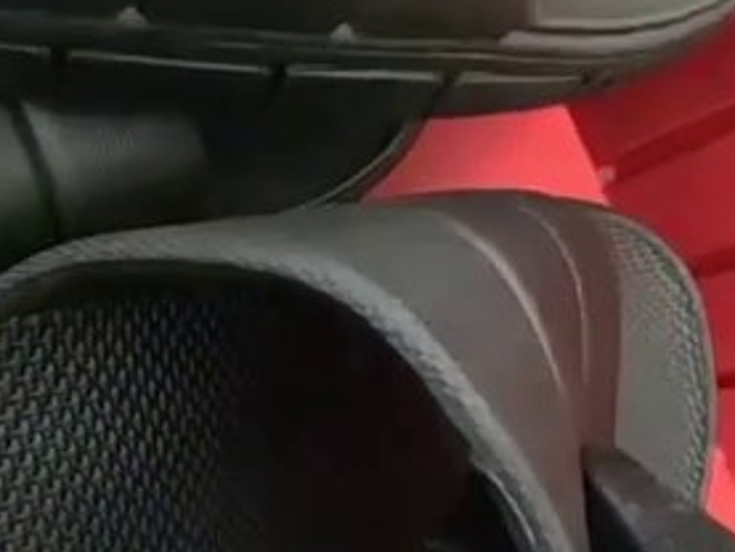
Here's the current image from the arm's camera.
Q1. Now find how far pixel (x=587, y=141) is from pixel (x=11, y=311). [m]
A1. Looks like 0.174 metres.

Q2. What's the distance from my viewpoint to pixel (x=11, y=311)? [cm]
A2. 9.5 centimetres.

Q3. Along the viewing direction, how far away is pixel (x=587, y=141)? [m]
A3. Close to 0.234 metres.

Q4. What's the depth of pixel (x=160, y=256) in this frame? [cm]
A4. The depth is 8.0 centimetres.

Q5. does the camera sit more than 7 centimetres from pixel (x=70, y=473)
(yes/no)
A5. yes

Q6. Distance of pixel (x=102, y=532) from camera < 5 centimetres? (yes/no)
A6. no

